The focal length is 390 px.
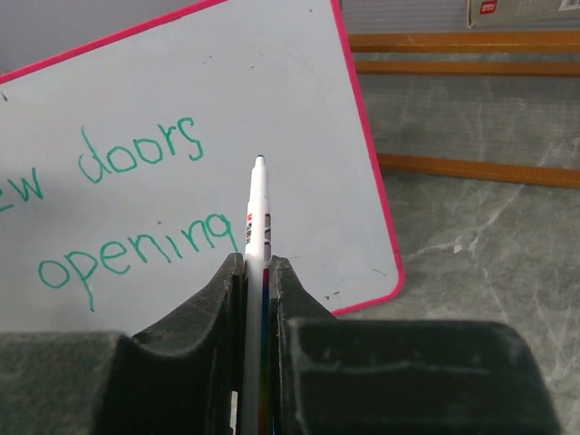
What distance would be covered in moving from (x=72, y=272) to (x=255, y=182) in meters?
0.275

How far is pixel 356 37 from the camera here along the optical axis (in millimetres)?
406

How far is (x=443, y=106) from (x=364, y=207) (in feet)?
0.873

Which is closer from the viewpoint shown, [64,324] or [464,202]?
[64,324]

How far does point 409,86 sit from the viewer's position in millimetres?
564

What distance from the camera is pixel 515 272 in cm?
40.5

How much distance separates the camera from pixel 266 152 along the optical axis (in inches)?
13.14

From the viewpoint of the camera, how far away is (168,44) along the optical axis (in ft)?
0.989

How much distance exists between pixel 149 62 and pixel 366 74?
1.241ft

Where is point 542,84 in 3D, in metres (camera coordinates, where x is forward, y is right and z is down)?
(0.517, 0.328, -0.173)

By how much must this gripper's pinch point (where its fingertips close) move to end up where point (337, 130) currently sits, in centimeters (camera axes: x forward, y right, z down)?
(18.1, 5.0, -9.0)

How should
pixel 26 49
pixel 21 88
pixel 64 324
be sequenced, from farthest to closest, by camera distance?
pixel 26 49 → pixel 64 324 → pixel 21 88

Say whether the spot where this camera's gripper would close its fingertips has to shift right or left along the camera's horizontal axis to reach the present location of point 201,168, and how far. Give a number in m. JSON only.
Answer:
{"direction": "left", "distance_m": 0.066}

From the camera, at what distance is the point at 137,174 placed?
13.19 inches

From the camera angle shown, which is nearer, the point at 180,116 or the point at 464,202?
the point at 180,116

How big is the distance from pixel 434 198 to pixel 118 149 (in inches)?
13.64

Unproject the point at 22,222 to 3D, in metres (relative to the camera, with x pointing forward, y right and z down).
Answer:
(0.345, -0.242, 0.004)

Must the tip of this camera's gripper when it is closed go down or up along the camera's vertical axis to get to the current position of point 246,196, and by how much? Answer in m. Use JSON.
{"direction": "up", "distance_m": 0.037}

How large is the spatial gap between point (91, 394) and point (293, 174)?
310 mm

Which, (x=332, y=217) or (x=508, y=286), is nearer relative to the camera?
(x=332, y=217)

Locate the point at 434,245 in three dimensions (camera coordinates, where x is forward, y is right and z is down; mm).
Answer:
(438, 159, 30)

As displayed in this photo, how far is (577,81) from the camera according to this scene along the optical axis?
1.670 feet

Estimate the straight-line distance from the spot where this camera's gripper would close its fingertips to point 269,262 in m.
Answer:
0.005

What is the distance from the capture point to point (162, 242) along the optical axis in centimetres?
35.7

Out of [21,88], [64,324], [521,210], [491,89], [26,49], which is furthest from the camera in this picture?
[26,49]

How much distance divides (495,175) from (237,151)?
30.4 centimetres

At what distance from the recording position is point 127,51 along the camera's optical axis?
301 millimetres
